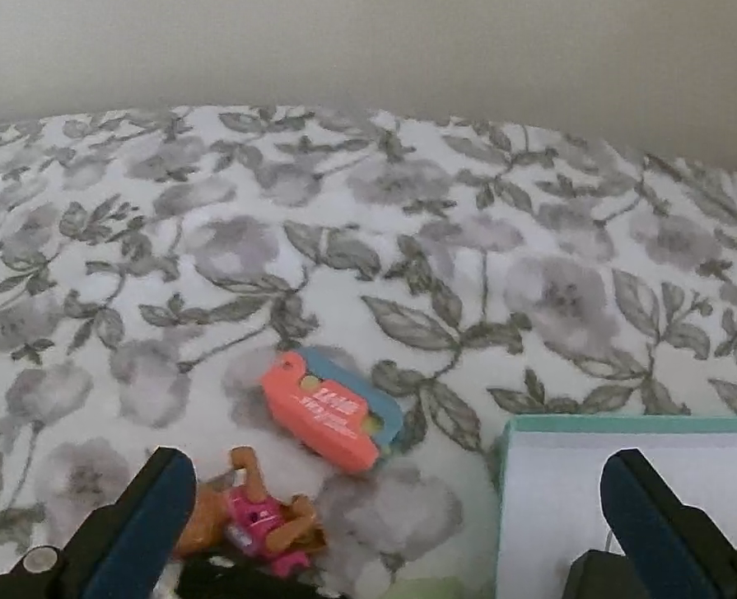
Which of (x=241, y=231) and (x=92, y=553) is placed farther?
(x=241, y=231)

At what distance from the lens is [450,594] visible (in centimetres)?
17.7

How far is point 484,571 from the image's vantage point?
196 mm

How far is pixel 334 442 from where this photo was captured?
22.1 centimetres

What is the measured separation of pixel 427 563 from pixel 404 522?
0.073 feet

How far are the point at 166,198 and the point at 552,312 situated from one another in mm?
295

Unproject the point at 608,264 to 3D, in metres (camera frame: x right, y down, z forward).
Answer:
(0.158, -0.024, 0.308)

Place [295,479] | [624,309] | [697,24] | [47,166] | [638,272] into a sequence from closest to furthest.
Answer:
[295,479]
[624,309]
[638,272]
[697,24]
[47,166]

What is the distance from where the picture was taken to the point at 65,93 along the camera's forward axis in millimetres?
503

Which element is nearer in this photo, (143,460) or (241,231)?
(143,460)

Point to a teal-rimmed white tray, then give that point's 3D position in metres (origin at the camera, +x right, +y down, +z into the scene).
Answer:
[686,423], at (0.153, 0.060, 0.205)

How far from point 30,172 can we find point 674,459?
1.922 feet

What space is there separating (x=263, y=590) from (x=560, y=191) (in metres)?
0.33

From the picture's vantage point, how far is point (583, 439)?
219 mm

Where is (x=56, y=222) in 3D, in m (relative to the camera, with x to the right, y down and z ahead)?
(-0.264, -0.066, 0.367)

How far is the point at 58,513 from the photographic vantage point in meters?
0.21

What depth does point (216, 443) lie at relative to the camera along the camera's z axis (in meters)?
0.24

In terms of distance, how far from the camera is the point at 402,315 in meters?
0.29
